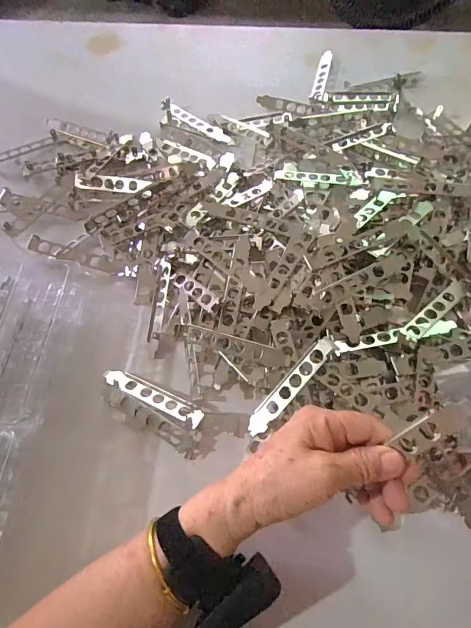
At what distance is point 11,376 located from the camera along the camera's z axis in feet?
1.26

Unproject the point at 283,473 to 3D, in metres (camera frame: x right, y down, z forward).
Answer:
(0.033, 0.111, 0.267)

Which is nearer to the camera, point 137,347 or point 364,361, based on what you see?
point 364,361

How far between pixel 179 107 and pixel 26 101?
0.879ft

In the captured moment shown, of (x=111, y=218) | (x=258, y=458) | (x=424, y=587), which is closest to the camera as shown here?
(x=258, y=458)

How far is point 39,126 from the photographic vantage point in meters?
0.59

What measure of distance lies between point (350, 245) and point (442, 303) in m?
0.11

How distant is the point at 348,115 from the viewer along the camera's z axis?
0.55 m

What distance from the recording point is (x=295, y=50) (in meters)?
0.66

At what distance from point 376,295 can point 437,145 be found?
26.0cm

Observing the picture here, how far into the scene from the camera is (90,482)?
37.2cm

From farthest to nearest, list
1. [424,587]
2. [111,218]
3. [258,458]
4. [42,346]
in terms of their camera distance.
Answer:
[111,218]
[42,346]
[424,587]
[258,458]

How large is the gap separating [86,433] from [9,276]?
0.627ft

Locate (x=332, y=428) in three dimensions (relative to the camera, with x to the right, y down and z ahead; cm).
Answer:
(7.2, 8.5, 28.5)

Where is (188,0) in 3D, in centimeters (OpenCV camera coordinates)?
(-26.9, -177.7, 217.2)

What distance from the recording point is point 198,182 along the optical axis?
48.0 centimetres

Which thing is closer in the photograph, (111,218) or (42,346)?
(42,346)

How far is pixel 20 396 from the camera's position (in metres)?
0.38

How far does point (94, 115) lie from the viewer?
602 mm

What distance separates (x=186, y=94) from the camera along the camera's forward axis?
2.006 ft

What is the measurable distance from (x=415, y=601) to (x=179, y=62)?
78.2 centimetres

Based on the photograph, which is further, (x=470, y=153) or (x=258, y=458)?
(x=470, y=153)

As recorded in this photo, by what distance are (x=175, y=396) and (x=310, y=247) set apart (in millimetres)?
214
